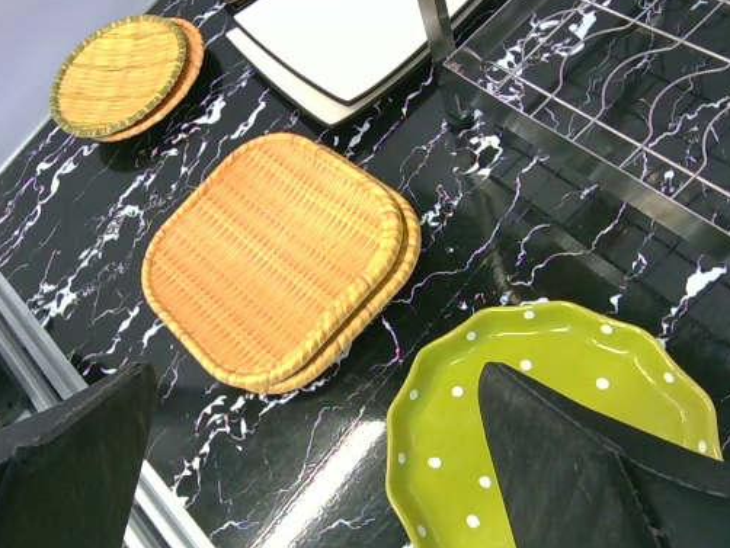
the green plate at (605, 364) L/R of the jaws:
Right.
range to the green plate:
36.2 centimetres.
